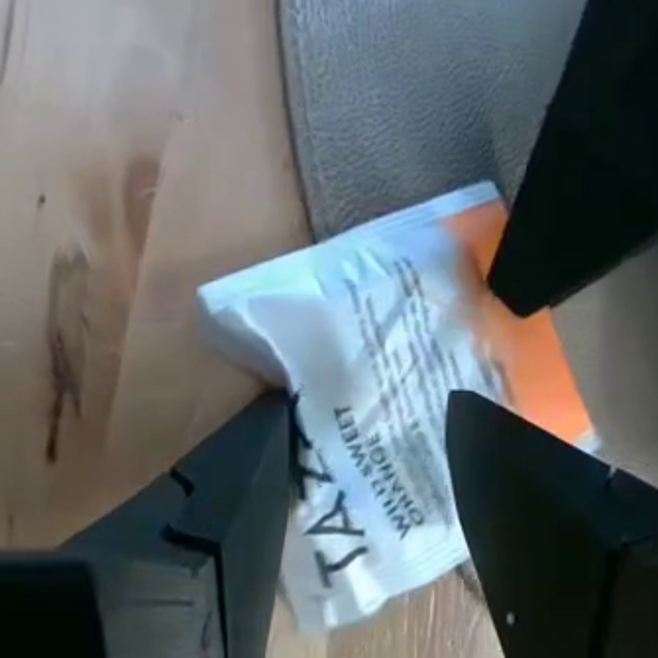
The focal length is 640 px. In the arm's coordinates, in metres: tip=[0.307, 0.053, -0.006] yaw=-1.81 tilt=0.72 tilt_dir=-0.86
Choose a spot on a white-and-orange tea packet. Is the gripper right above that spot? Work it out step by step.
White-and-orange tea packet: pixel (395, 376)
Where the gripper would land: (370, 413)
Error right in the image ≈ 0.004 m
Error up in the image ≈ 0.007 m
Image right, in the arm's axes = (cos(yaw), sin(yaw)) = (cos(-1.81), sin(-1.81)) = (-0.237, -0.972)
Image up, in the arm's axes = (-sin(yaw), cos(yaw)) = (0.972, -0.237)
Move = error right · image right + error up · image up = 0.004 · (-0.237, -0.972) + 0.007 · (0.972, -0.237) = (0.006, -0.006) m
Target = tip + move = (0.307, 0.053) + (0.006, -0.006) = (0.313, 0.047) m
Distance to move = √(0.006² + (-0.006)²) = 0.008 m
Lined up (within 0.02 m)? 0.008 < 0.02, so yes
